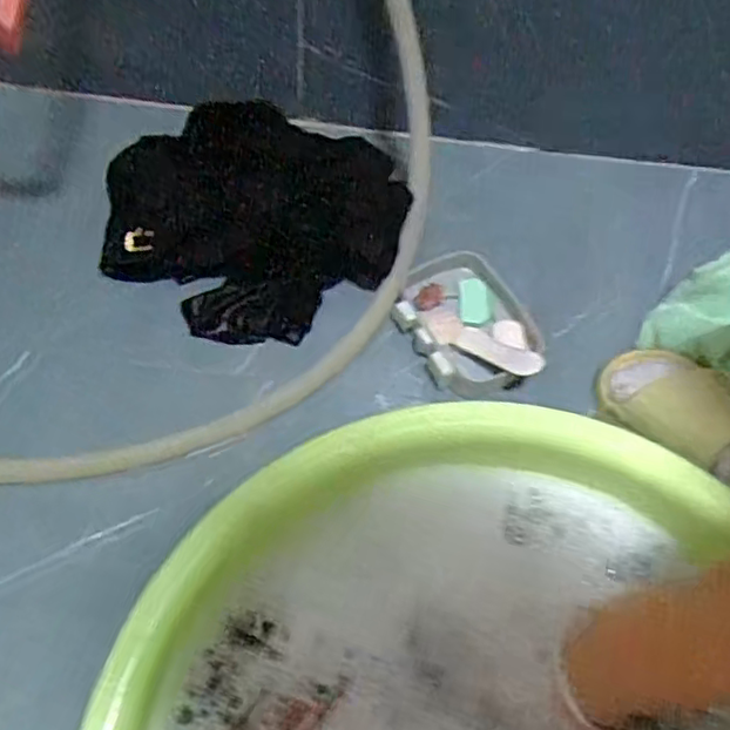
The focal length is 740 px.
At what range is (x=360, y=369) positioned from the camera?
0.635 metres

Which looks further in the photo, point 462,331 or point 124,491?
point 462,331

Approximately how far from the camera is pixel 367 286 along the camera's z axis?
0.668 metres

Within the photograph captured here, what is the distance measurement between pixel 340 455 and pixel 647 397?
284mm

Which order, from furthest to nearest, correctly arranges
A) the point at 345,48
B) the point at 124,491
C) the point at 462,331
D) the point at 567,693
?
the point at 345,48 > the point at 462,331 > the point at 124,491 > the point at 567,693

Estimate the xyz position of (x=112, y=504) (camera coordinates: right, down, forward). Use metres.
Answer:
(-0.193, 0.106, 0.564)

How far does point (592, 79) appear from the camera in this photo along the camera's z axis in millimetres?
703

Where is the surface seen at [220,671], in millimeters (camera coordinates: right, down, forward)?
(-76, 160, 386)

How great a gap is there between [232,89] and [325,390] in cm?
36.1

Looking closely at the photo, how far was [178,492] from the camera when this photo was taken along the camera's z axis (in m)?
0.576

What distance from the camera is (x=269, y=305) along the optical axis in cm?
65.4

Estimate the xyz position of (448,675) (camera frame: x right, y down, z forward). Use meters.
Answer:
(0.045, 0.165, 0.394)

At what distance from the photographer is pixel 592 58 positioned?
67.2cm

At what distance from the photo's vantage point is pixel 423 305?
655 millimetres

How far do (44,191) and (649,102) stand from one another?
0.590 metres

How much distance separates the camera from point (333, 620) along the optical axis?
40.0cm

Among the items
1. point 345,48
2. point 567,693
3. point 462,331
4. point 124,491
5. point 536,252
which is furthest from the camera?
point 536,252

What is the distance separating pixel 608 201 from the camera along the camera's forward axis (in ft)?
2.607

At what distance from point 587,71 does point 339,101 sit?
245 millimetres

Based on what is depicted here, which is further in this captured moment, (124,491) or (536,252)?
(536,252)

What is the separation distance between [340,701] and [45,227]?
0.522 m

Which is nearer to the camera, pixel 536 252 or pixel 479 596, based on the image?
pixel 479 596

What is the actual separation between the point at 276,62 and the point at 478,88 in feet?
0.712
